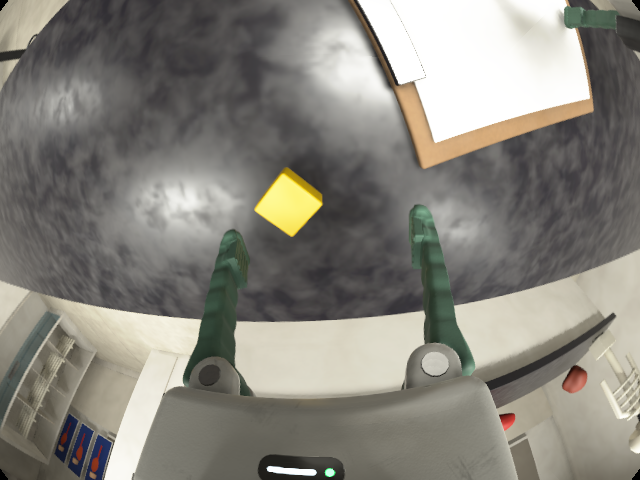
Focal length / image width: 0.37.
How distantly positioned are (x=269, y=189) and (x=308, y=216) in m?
0.046

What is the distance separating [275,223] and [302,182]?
0.049 m

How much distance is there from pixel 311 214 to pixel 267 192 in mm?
48

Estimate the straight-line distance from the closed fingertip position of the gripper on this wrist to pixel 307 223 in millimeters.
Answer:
94

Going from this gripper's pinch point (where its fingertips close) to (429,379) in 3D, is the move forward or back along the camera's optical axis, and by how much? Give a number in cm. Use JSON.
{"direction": "back", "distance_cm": 12.0}

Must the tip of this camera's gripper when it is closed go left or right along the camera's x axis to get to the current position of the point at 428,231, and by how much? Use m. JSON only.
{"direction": "right", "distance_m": 0.062}

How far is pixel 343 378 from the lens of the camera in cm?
93.7

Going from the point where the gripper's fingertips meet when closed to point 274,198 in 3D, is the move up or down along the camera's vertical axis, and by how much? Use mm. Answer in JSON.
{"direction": "up", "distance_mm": 36}

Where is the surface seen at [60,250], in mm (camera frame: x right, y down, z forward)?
(-563, 23, 290)

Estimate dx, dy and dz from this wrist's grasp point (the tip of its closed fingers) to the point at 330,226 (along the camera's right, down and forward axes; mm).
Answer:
(8, -11, 94)

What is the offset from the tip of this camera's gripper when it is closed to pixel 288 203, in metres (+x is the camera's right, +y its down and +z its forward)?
(-0.034, -0.031, 0.048)

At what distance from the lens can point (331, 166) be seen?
234mm

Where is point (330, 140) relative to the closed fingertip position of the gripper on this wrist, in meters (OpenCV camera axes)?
(0.006, -0.094, 0.043)

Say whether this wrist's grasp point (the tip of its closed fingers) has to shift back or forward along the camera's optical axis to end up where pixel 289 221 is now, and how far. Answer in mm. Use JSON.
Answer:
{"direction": "forward", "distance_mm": 58}

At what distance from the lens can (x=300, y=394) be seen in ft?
2.887

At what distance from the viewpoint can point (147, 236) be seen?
0.902 ft

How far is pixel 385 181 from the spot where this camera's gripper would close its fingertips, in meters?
0.110

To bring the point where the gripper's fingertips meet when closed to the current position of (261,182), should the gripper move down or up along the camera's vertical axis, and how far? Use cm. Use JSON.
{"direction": "up", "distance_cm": 5.7}

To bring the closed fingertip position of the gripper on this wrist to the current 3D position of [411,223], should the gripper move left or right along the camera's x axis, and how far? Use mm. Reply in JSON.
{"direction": "right", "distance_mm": 60}

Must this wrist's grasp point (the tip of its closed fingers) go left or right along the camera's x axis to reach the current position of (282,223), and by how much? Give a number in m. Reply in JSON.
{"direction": "left", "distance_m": 0.042}
